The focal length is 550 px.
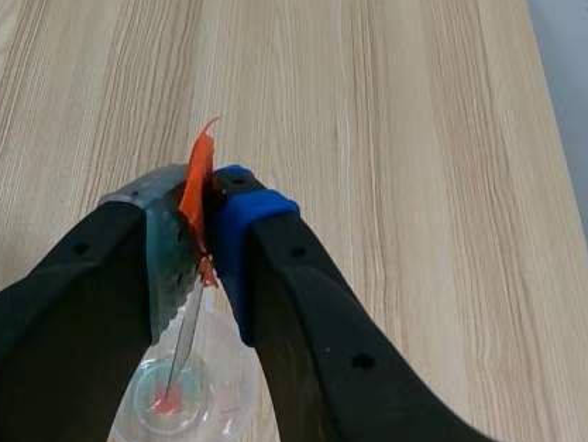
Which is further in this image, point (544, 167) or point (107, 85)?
point (544, 167)

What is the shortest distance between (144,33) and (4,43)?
4.99 inches

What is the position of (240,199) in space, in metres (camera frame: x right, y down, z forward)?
(-0.011, -0.004, 0.109)

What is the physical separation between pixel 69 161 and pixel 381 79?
320mm

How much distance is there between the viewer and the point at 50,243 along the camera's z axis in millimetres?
421

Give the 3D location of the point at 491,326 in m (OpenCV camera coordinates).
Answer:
(0.171, 0.091, 0.498)

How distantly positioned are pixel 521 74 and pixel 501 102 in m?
0.055

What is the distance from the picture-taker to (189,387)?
0.411 meters

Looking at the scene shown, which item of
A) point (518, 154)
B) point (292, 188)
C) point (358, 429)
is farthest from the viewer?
point (518, 154)

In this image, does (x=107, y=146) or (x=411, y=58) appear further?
(x=411, y=58)

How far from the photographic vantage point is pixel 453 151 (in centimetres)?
56.0

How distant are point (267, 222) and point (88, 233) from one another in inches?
1.24

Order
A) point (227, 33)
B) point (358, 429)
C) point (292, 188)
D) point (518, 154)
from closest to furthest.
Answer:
point (358, 429), point (292, 188), point (227, 33), point (518, 154)

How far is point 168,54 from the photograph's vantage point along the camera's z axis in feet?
1.686

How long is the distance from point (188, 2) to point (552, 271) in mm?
442

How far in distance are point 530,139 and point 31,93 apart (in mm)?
498

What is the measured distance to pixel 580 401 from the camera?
19.44 inches

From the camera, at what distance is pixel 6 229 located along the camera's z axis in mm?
416

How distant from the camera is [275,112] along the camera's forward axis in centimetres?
52.2

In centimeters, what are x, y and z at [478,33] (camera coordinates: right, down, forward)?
(21.4, -21.8, 63.6)

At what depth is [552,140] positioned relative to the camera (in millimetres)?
600

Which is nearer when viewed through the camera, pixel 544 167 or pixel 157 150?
pixel 157 150

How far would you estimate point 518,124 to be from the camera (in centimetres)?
59.6
